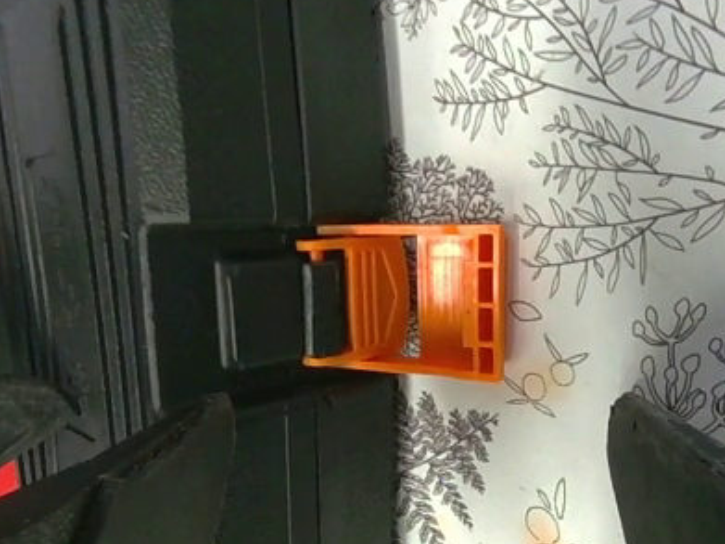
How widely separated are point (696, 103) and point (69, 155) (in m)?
0.144

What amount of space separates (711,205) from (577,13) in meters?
0.049

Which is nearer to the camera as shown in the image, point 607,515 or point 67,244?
point 607,515

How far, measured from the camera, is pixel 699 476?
0.307 ft

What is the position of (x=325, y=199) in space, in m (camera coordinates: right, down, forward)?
(-0.009, -0.017, 0.176)

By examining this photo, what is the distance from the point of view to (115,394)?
18.3 centimetres

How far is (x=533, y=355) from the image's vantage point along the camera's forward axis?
0.164m

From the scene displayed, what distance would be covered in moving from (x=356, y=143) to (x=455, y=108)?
0.084ft

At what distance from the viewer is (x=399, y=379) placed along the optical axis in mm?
200

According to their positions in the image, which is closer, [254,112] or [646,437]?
[646,437]

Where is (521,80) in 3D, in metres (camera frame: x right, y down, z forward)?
(0.035, -0.042, 0.160)

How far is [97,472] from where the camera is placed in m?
0.102

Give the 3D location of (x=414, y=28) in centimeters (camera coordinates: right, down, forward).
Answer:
(1.3, -6.0, 18.4)

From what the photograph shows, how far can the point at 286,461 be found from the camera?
173 millimetres

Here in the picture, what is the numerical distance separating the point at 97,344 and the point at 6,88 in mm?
81

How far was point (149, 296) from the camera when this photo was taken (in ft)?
0.527

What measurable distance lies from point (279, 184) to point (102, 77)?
0.044 metres

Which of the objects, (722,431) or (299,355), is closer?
(722,431)

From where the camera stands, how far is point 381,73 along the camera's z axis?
191 mm

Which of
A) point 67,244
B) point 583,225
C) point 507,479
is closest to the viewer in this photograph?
point 583,225

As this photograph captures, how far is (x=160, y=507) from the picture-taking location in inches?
4.22

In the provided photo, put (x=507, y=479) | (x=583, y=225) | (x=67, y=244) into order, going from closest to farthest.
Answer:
1. (x=583, y=225)
2. (x=507, y=479)
3. (x=67, y=244)

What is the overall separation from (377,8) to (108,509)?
0.147 m
